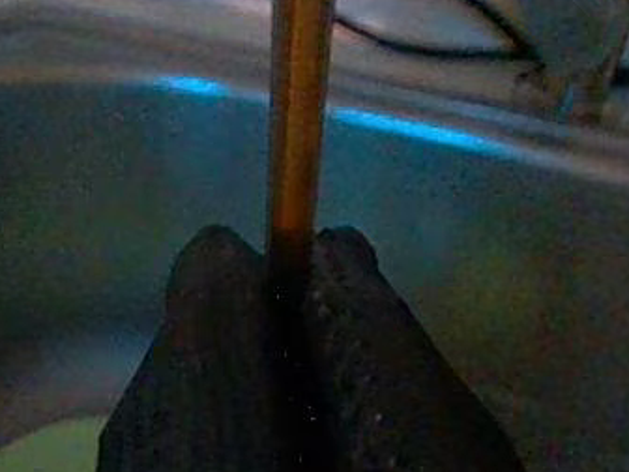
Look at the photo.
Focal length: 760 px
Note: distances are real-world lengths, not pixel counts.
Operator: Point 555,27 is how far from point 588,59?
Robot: 0.7 in or so.
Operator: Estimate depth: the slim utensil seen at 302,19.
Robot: 3.2 in or so.
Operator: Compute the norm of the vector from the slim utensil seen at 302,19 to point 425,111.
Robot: approx 9.5 in
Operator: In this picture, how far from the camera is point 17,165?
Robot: The depth is 12.2 in.
